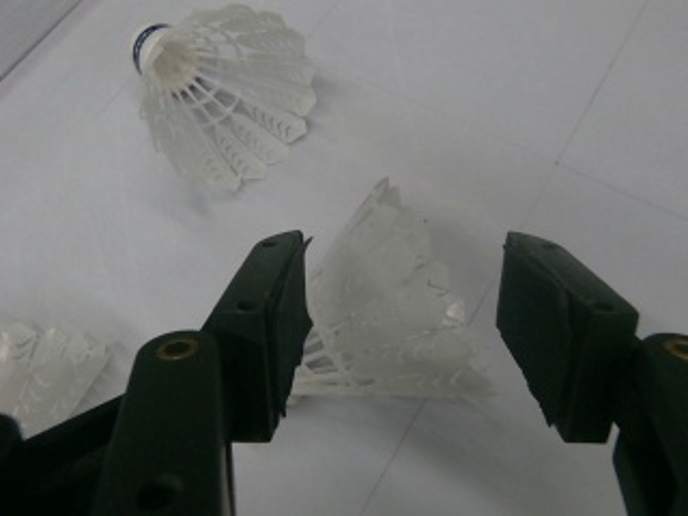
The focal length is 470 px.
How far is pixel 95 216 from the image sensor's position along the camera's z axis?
0.19 m

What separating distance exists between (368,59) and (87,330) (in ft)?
0.51

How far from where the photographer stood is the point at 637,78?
0.18 metres

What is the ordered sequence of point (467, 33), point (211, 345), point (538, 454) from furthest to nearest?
point (467, 33) > point (538, 454) > point (211, 345)

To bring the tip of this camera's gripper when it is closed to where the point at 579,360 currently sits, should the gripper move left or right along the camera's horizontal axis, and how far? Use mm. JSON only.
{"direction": "right", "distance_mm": 24}

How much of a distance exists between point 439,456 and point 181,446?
0.348 feet

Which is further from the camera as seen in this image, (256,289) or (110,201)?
(110,201)

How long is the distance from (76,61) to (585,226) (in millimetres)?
234

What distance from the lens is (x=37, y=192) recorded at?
0.655ft

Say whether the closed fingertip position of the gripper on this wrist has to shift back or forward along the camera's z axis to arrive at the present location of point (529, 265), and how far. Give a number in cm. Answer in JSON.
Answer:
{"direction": "back", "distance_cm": 2.2}

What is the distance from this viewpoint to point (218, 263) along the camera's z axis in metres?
0.17

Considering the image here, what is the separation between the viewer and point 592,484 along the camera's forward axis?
0.434 ft

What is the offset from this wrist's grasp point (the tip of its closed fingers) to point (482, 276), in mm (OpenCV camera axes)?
(33, 0, 47)

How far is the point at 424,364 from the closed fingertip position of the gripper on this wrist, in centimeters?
2.0

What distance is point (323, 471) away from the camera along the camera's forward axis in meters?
0.14

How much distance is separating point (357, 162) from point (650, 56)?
0.12 m

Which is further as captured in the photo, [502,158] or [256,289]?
[502,158]

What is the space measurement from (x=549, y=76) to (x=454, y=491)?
15.8 centimetres

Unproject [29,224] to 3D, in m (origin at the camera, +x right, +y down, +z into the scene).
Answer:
(-0.127, -0.013, 0.194)

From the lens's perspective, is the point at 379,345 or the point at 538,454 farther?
the point at 538,454

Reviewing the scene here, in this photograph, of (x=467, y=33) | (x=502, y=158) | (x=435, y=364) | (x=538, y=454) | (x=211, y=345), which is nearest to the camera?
(x=211, y=345)

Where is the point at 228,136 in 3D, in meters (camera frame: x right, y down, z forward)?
(-0.047, -0.050, 0.195)

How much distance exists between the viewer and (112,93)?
0.700 ft

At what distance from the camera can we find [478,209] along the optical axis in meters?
0.17

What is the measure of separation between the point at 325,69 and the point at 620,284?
0.470 ft

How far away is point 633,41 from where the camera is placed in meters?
0.18

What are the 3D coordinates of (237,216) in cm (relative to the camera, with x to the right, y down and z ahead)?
(-4.0, -1.6, 18.1)
